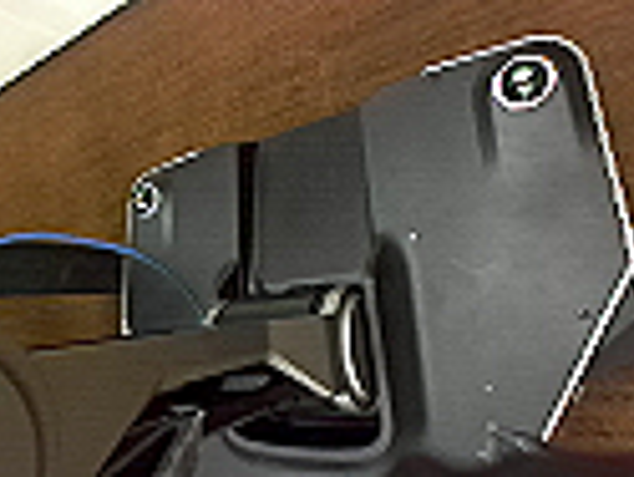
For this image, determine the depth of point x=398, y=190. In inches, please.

about 20 inches

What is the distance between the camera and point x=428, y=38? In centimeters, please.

about 66 centimeters

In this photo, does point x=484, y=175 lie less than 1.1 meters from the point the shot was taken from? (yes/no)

yes

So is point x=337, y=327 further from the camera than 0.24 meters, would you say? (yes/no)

yes

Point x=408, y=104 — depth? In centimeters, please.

about 52 centimeters

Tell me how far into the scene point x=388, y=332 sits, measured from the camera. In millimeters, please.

about 481 millimeters

